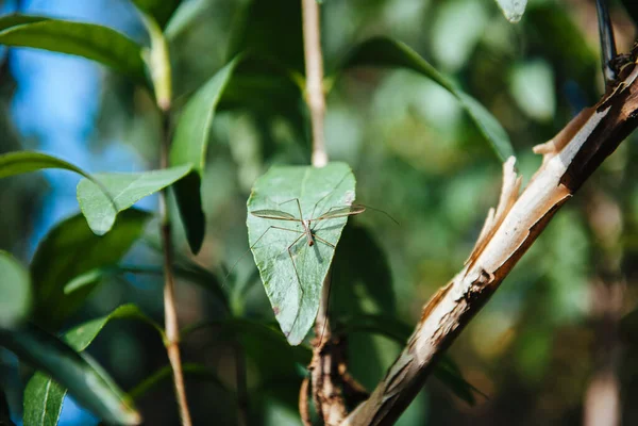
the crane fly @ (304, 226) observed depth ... 24.4 cm
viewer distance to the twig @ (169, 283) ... 29.3 cm
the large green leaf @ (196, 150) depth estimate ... 27.7 cm
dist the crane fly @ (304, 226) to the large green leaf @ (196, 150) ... 5.7 cm
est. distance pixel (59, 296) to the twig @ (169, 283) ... 5.0 cm
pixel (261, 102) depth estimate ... 35.6 cm
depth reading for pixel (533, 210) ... 23.1 cm
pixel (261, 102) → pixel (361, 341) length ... 11.6 cm
